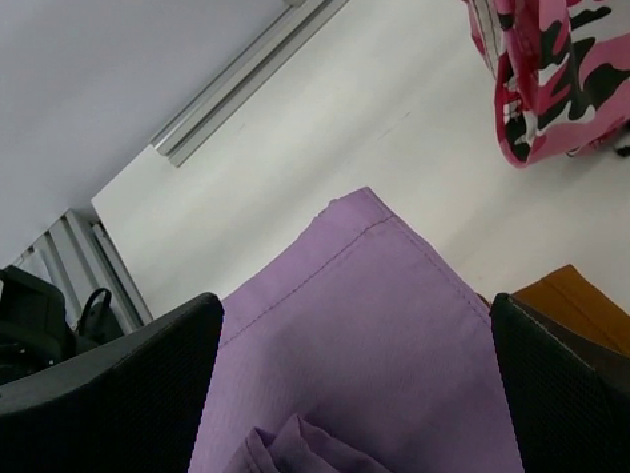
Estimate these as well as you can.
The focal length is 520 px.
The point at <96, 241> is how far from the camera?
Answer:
683 mm
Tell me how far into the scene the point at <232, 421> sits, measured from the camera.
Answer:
164 mm
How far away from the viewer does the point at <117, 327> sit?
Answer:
558 mm
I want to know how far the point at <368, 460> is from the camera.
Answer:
148 mm
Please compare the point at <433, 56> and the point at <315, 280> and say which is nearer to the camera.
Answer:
the point at <315, 280>
